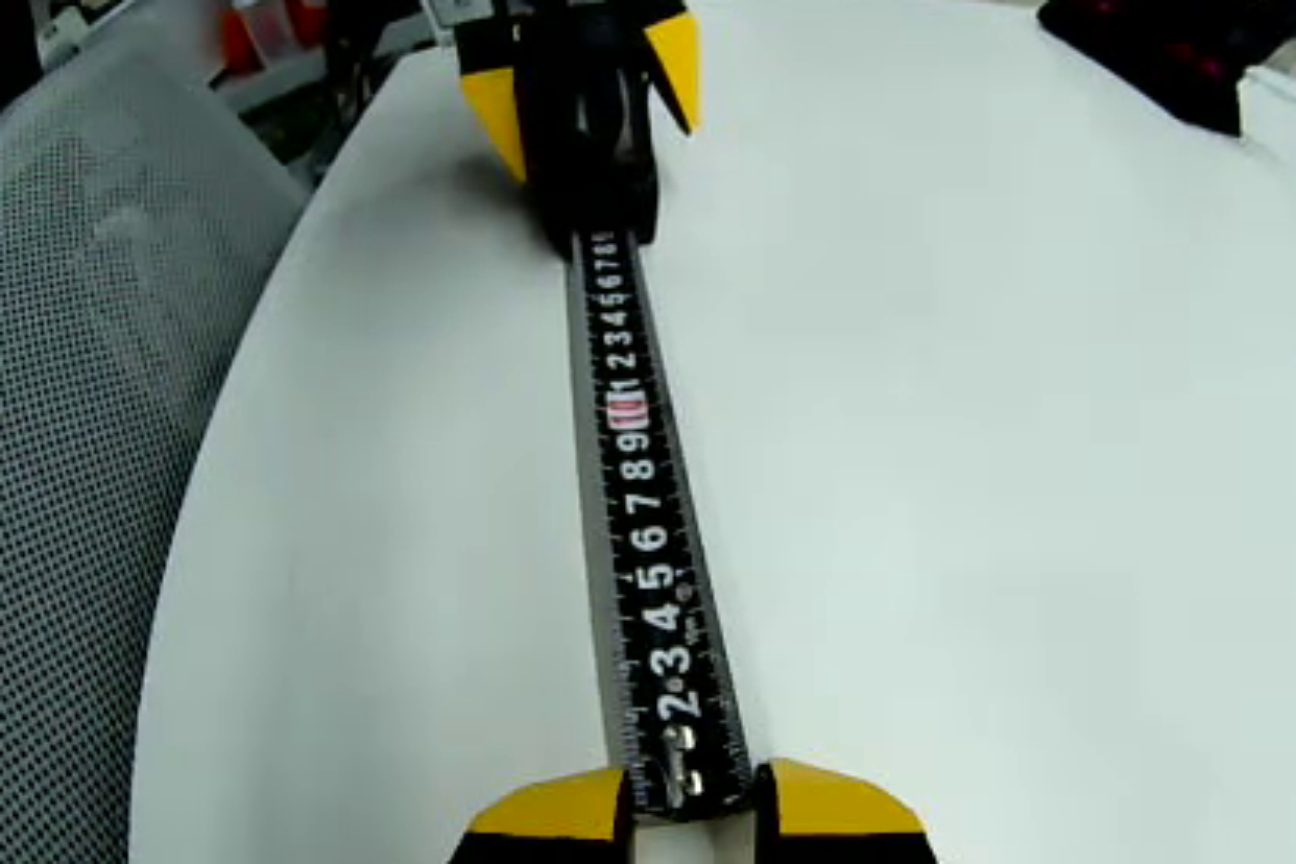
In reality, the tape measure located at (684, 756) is 1 inch wide.
